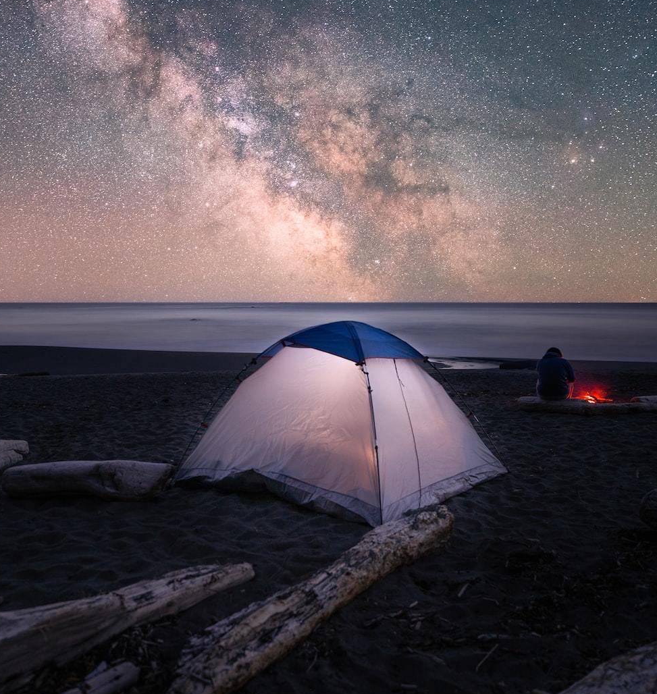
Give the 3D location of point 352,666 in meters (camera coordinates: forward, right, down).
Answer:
(3.20, 0.17, 2.24)

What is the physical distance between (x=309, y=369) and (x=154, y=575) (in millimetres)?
3154

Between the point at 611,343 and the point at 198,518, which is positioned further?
the point at 611,343

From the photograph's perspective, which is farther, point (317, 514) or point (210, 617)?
point (317, 514)

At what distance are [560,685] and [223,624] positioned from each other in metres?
2.30

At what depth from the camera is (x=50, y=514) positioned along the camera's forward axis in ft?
18.5

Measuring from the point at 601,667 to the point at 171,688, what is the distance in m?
2.54

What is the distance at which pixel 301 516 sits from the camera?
560cm

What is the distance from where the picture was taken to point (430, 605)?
3.89m

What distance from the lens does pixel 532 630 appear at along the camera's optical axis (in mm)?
3546

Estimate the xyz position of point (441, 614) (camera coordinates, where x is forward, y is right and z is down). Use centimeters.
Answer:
(376, 93, 221)

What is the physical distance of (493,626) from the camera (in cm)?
361

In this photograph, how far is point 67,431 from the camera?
31.9 feet

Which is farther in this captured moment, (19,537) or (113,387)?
(113,387)

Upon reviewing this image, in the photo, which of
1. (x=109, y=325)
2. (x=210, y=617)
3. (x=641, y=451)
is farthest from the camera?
(x=109, y=325)

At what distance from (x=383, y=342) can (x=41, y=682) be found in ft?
16.1

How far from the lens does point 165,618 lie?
3.60m

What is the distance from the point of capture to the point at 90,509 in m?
5.77

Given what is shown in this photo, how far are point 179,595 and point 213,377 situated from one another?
49.7 ft

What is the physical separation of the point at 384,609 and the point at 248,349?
31954 millimetres

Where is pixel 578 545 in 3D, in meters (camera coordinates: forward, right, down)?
(4.87, 2.67, 2.13)

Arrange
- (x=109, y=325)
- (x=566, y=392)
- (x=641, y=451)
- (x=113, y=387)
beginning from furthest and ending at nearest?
(x=109, y=325) → (x=113, y=387) → (x=566, y=392) → (x=641, y=451)

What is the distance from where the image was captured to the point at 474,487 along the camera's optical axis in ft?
21.1
